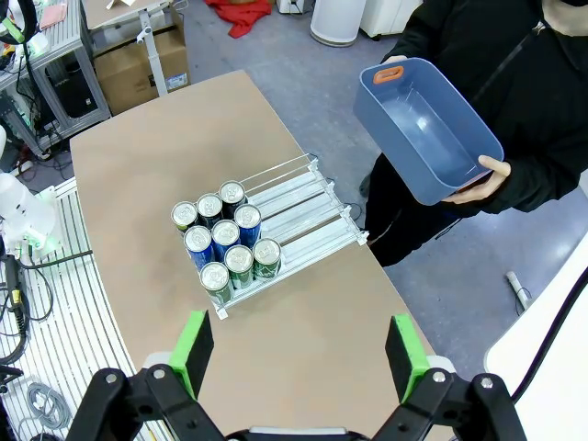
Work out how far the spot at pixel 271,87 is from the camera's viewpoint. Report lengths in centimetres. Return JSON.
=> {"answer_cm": 213}
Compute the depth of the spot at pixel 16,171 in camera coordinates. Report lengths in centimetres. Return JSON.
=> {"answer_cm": 166}
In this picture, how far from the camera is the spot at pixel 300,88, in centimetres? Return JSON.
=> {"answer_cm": 215}
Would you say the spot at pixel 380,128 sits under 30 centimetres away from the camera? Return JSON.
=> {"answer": false}
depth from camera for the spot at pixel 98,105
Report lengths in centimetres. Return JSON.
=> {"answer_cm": 167}
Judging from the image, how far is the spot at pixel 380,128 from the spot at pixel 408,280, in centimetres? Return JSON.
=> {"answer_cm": 132}
